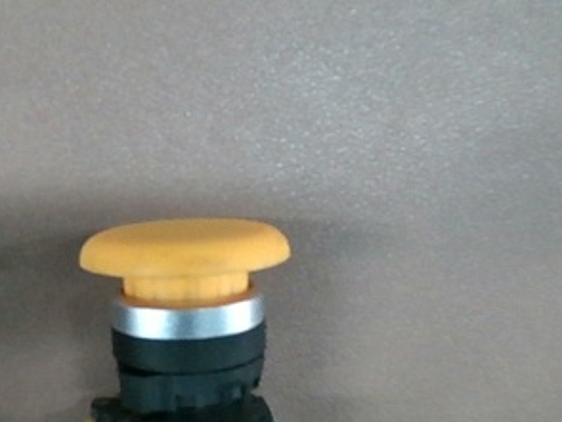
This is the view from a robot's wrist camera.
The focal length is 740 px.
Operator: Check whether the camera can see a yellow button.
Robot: yes
